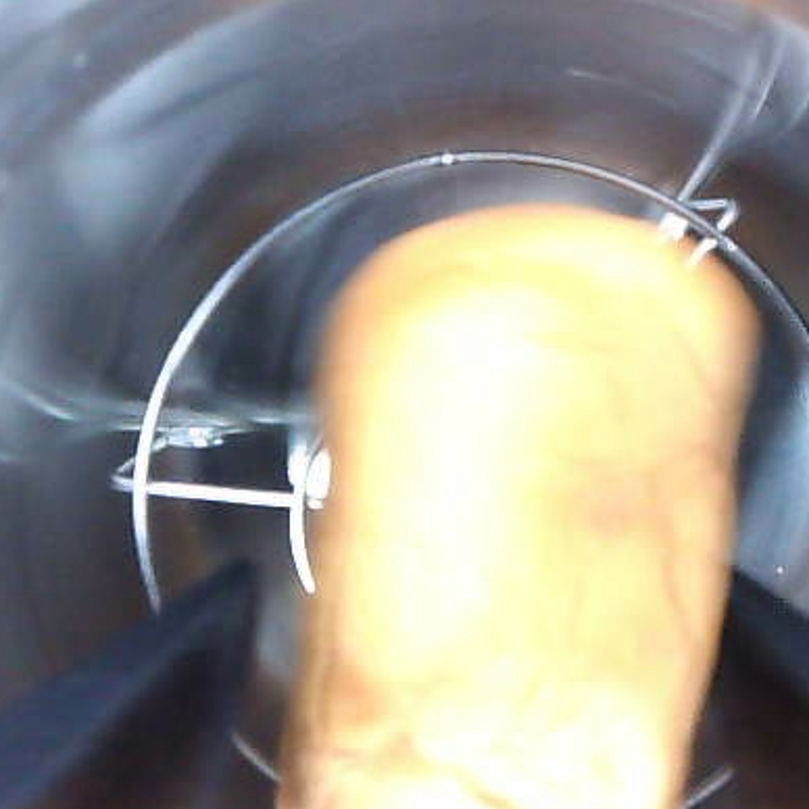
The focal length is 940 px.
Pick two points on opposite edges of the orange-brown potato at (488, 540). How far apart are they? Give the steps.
Real size ≈ 4.4 cm
Opposite edges: (318, 524), (729, 565)
Size in pixels = sqrt((729 - 318)^2 + (565 - 524)^2) = 413 px
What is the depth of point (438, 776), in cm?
8.8
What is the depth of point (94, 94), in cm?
10.8
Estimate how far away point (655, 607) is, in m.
0.09
